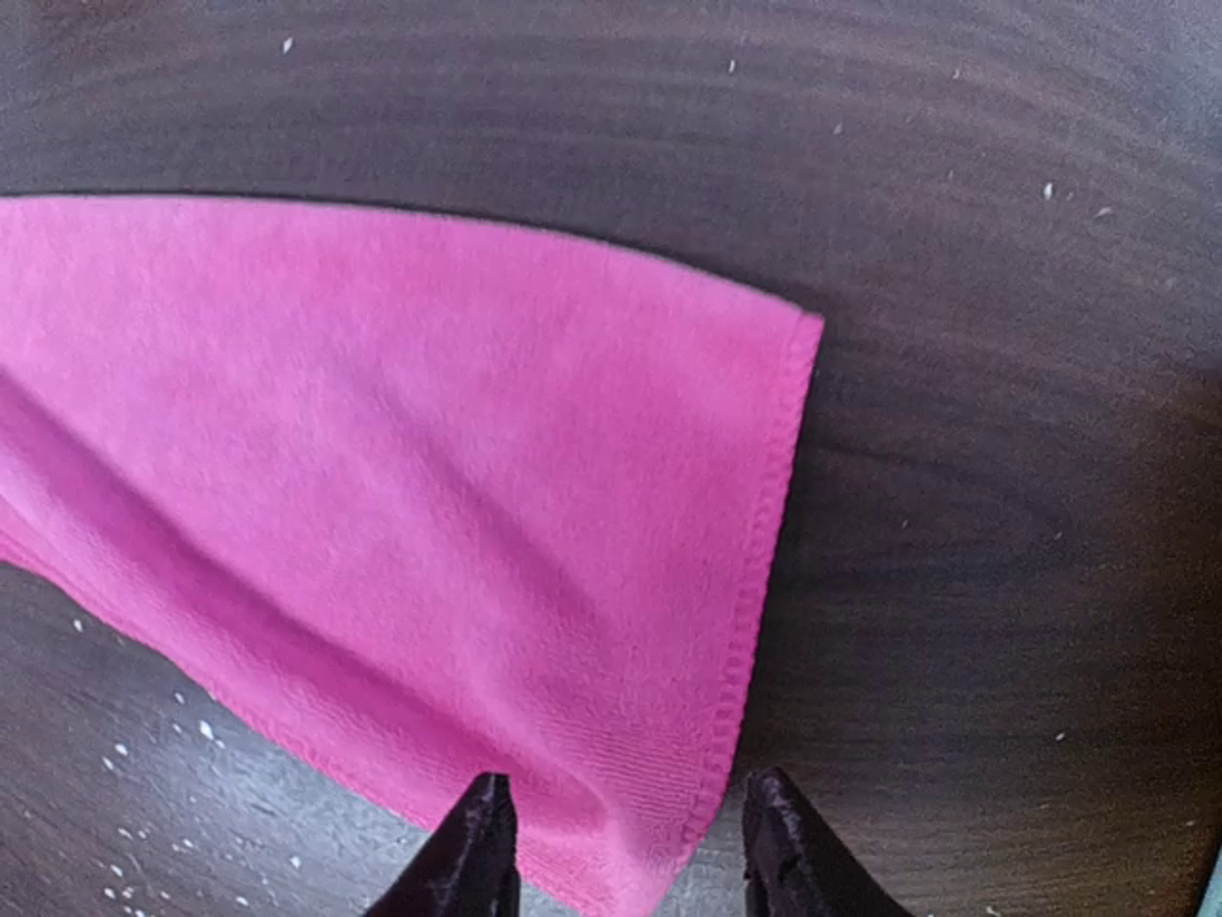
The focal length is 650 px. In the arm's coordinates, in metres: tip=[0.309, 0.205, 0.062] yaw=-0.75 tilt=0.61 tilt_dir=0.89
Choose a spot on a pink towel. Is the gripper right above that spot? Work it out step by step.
Pink towel: pixel (430, 482)
Spot straight below the gripper: (640, 741)
Offset right in the image ~ -0.050 m
Offset up in the image ~ 0.059 m
Image right, in the arm's axes = (cos(yaw), sin(yaw)) = (cos(-0.75), sin(-0.75)) = (0.732, -0.682)
Image up, in the arm's axes = (-sin(yaw), cos(yaw)) = (0.682, 0.732)
Move = offset right * image right + offset up * image up = -0.050 * (0.732, -0.682) + 0.059 * (0.682, 0.732) = (0.004, 0.077) m
Goal = tip + move = (0.309, 0.205) + (0.004, 0.077) = (0.313, 0.282) m
Length of the move = sqrt(0.004**2 + 0.077**2) = 0.077 m
Lined up (within 0.02 m)? 0.077 >= 0.02, so no
